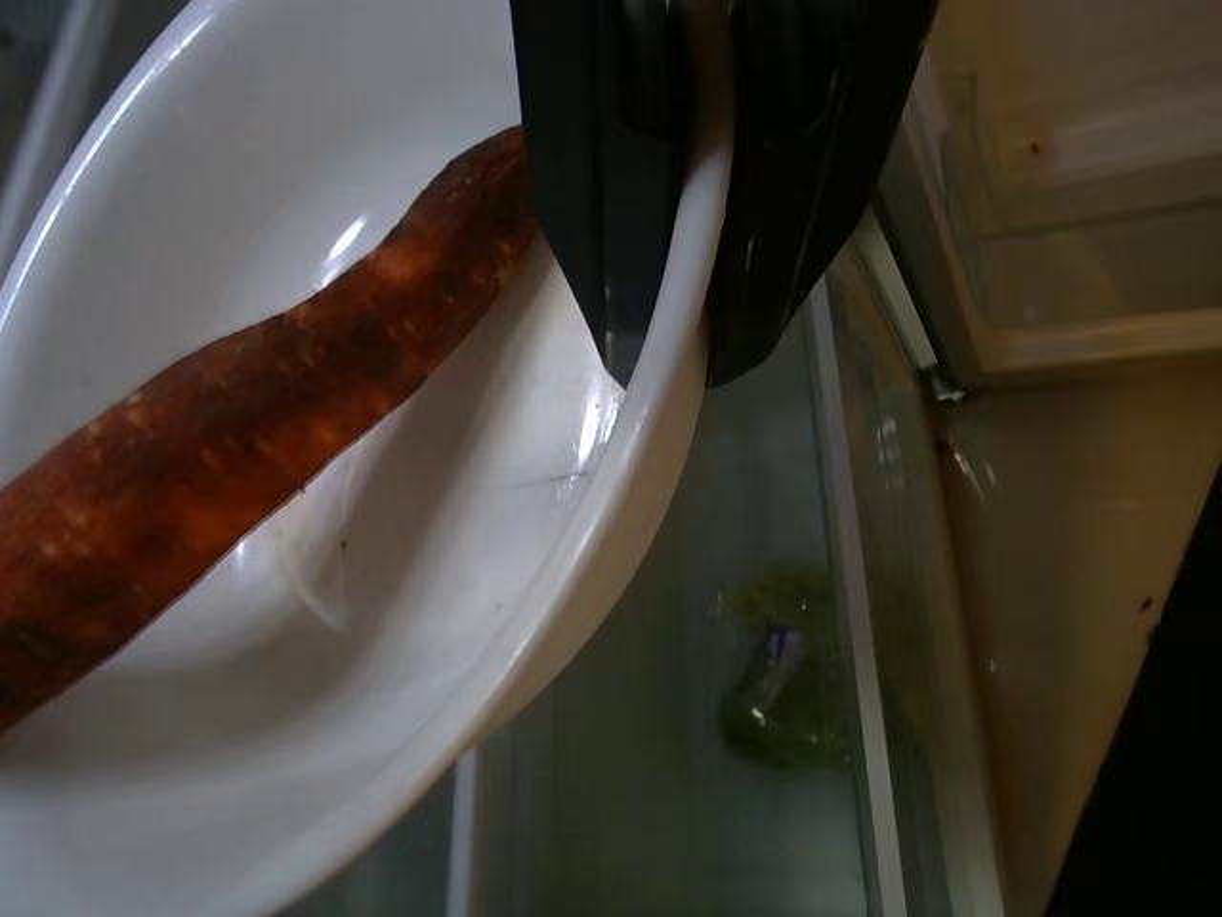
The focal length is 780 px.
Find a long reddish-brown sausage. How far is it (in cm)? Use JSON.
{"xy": [125, 514], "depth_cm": 12.7}
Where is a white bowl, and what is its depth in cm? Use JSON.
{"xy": [506, 524], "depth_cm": 13.3}
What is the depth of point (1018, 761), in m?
0.752
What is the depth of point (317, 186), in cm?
17.1
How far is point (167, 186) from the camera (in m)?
0.172
